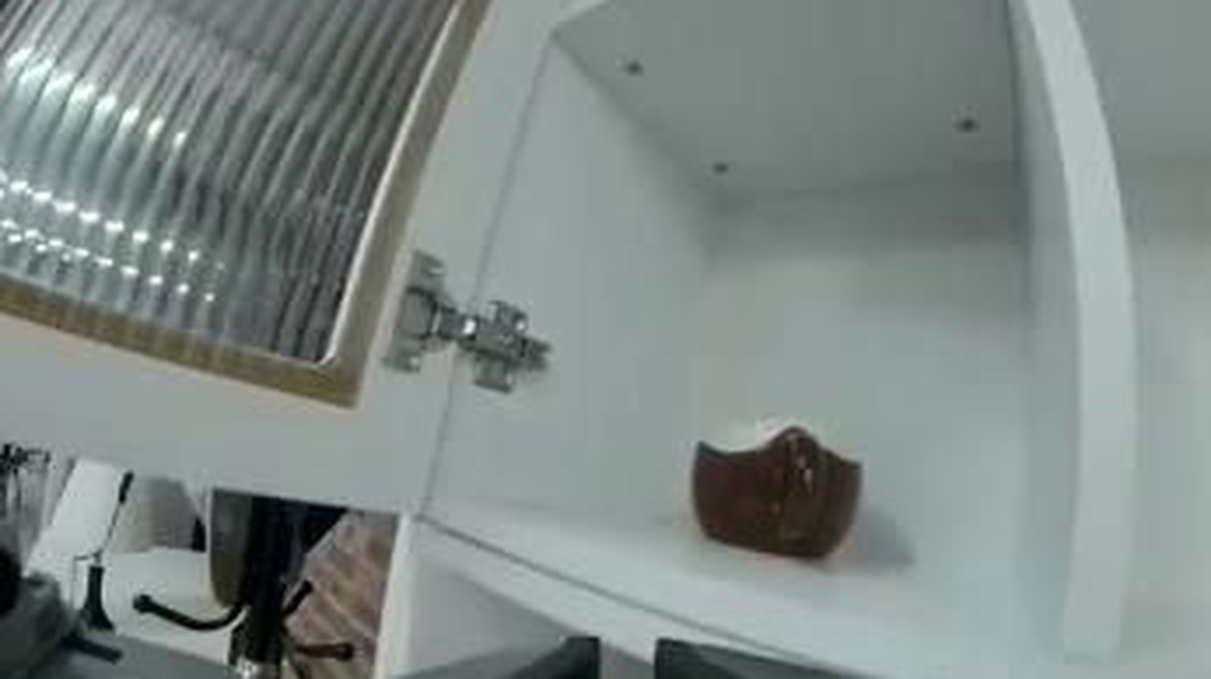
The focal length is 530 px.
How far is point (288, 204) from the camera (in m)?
0.210
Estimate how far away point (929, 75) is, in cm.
28.1
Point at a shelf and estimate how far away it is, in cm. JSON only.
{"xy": [967, 663], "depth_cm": 10.9}
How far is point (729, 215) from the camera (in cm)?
48.5
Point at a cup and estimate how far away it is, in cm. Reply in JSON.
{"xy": [775, 495], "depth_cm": 26.0}
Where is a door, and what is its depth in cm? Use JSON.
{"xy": [236, 89], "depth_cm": 18.7}
